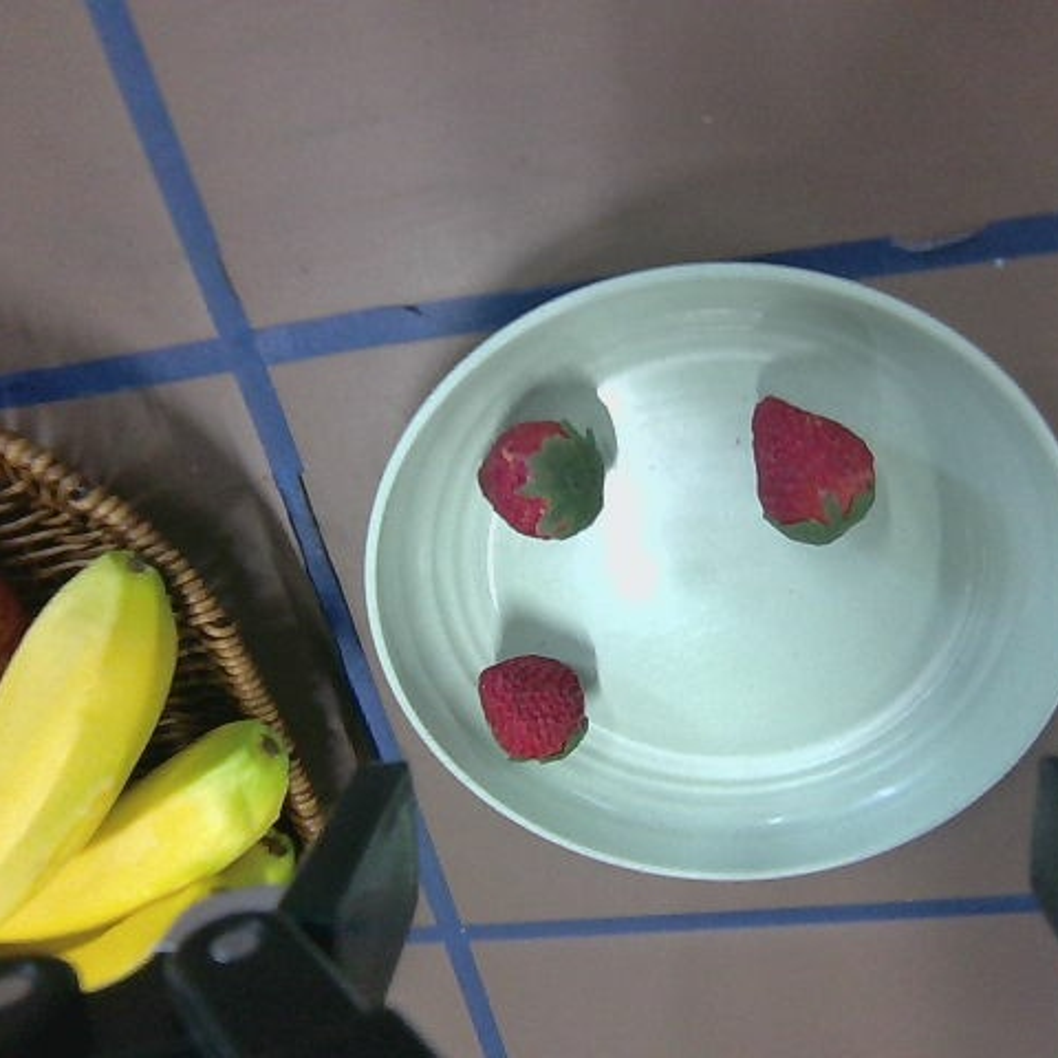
From the lens, the strawberry at pixel (814, 463) is about 0.25 meters away.
The breadth of the strawberry at pixel (814, 463) is about 0.03 meters.
